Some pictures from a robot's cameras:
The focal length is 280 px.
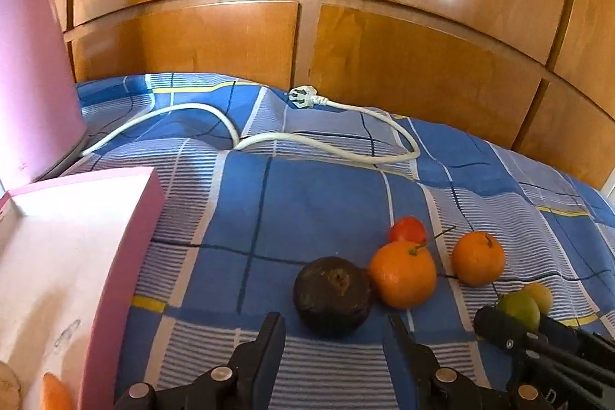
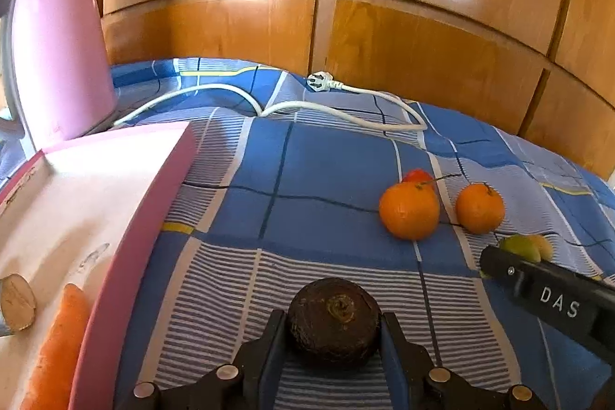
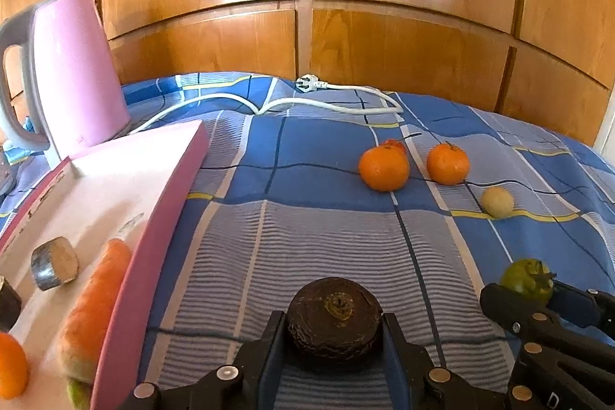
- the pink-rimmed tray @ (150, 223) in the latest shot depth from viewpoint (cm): 12.6
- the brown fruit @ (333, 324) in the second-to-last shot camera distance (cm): 10.6
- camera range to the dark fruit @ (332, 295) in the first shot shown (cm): 13.5
